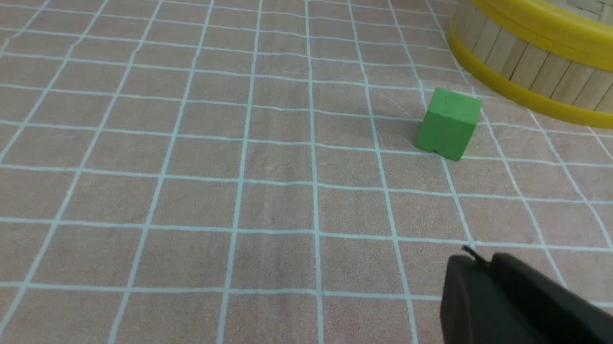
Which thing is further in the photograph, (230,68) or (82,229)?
(230,68)

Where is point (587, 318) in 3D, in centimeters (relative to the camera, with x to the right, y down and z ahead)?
(5.6, 2.9, 8.7)

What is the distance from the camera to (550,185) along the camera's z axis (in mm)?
309

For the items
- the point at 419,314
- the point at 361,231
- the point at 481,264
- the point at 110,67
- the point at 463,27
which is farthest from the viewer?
the point at 463,27

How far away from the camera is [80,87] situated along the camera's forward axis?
318 millimetres

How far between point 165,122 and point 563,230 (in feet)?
0.89

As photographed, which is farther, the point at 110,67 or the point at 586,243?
the point at 110,67

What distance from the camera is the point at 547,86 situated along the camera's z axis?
36.0cm

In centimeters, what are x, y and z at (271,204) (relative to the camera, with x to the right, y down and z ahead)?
(-2.1, 1.9, 26.3)

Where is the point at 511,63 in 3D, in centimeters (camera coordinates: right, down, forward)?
(17.2, -9.1, 37.1)

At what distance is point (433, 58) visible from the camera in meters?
0.42

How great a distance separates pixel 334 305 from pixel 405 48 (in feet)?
0.94

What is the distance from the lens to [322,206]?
0.880 feet

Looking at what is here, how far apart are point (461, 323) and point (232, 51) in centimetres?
32.7

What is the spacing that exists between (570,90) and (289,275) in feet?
0.92

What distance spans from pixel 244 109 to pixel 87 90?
0.363 ft

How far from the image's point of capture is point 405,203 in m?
0.28

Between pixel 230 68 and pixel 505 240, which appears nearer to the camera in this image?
pixel 505 240

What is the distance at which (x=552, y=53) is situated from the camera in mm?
344

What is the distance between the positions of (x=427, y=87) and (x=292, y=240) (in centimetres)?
20.7

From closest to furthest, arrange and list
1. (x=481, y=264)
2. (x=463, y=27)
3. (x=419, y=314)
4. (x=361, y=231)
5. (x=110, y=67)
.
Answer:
(x=481, y=264) < (x=419, y=314) < (x=361, y=231) < (x=110, y=67) < (x=463, y=27)

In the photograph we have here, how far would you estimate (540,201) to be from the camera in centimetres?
29.7

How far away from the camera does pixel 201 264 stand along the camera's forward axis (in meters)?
0.23
